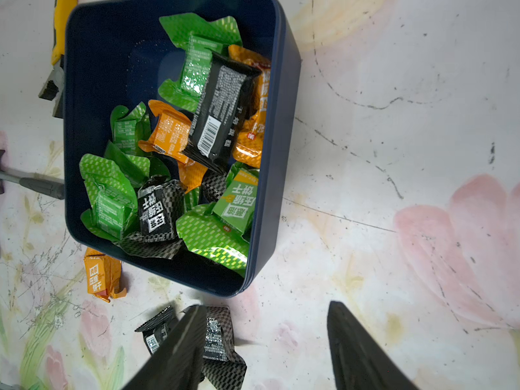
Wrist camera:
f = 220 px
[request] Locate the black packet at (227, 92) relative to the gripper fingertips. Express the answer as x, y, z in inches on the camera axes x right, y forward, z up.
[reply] (-1.1, 2.4, 4.6)
